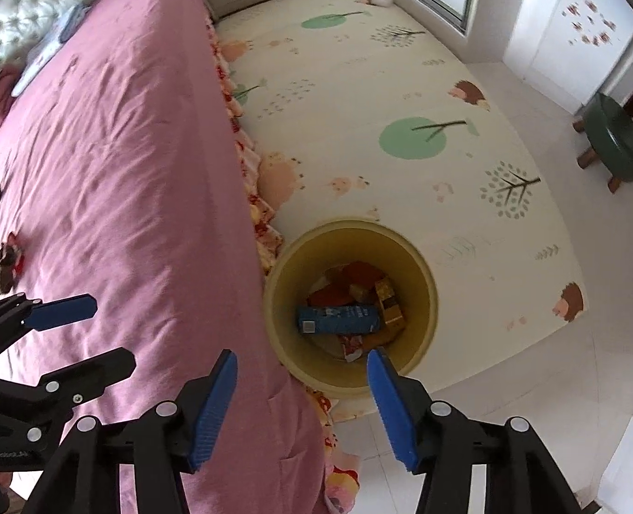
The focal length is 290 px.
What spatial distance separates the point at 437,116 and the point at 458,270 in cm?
48.9

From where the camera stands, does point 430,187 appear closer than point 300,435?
No

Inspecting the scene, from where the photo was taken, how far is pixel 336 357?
25.56 inches

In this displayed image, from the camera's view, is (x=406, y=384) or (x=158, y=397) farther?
(x=158, y=397)

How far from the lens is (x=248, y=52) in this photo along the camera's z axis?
95.6 cm

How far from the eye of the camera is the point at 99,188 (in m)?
0.268

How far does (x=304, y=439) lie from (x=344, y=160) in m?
0.698

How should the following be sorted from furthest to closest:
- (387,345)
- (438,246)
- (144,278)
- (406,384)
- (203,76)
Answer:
(438,246) → (387,345) → (203,76) → (144,278) → (406,384)

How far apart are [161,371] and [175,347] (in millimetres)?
26

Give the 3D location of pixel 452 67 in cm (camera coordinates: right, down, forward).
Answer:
(51.5, -72.0, 80.9)

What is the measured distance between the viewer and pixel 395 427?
0.078m

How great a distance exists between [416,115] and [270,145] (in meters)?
0.467

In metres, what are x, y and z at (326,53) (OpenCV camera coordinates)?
(0.048, -0.781, 0.890)

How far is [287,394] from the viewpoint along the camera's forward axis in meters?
0.343

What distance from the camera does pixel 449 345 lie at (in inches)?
25.34

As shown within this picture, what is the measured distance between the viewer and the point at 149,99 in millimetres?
302

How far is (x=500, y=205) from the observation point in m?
0.689

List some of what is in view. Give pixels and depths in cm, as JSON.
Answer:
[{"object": "blue carton", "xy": [340, 319], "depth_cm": 61.4}, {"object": "gold box", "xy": [391, 302], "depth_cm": 58.4}, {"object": "pink bed", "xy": [108, 202], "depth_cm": 26.0}]
